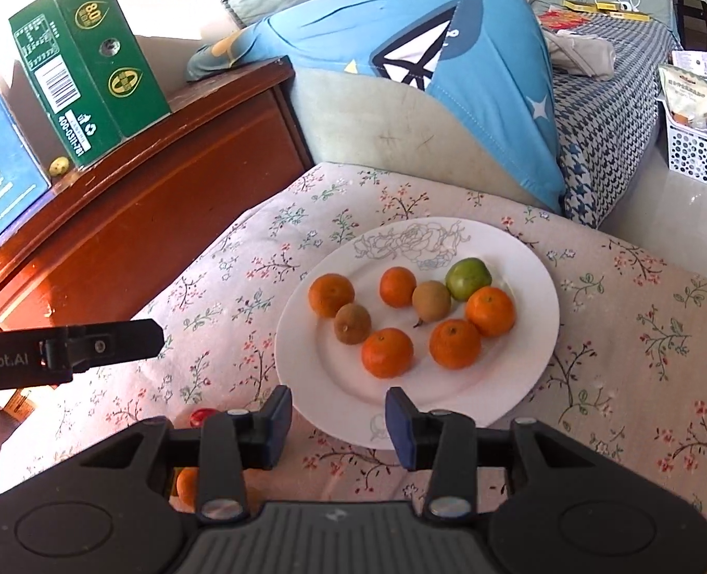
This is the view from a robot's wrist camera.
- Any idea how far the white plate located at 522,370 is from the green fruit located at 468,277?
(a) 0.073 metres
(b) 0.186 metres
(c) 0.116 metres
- (a) 0.073 metres
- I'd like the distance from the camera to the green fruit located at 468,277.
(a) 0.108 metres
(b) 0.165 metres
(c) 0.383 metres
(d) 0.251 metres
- (d) 0.251 metres
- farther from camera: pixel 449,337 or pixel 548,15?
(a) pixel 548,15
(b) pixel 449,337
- (a) pixel 548,15
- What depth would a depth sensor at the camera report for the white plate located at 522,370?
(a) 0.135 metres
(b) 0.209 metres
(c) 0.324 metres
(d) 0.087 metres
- (b) 0.209 metres
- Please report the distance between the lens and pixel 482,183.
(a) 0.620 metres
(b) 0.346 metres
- (b) 0.346 metres
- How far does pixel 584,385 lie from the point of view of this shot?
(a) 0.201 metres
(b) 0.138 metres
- (a) 0.201 metres
